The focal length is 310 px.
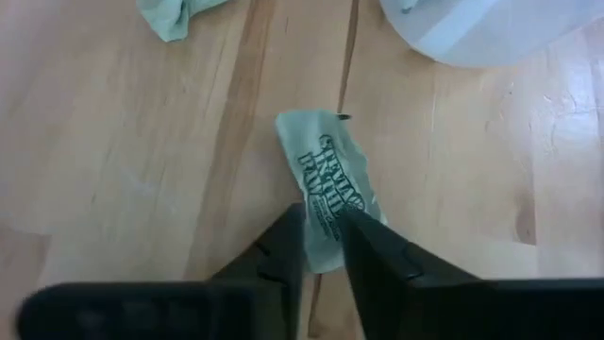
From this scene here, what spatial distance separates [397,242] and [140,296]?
5.9 cm

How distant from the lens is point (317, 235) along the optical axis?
107mm

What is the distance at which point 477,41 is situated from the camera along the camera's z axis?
12.2 cm

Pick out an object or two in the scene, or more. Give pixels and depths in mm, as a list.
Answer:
- pale green sachet (328, 184): 110 mm

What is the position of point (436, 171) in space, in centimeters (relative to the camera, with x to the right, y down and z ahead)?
(5.5, 0.1, 12.3)

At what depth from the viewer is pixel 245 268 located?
2.48 inches

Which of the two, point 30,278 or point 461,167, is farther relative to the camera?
point 461,167

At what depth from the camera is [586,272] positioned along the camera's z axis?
0.122 meters

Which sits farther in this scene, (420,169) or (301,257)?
(420,169)

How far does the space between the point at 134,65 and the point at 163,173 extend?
4.4cm

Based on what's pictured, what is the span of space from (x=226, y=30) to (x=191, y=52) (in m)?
0.017

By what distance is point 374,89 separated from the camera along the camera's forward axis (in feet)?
0.418

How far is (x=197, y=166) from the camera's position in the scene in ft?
0.360

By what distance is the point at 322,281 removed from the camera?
10.7 cm

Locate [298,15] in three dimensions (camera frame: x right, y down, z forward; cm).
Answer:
(-0.1, -6.5, 13.0)

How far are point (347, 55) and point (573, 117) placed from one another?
10.8cm

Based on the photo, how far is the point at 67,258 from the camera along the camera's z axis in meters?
0.097
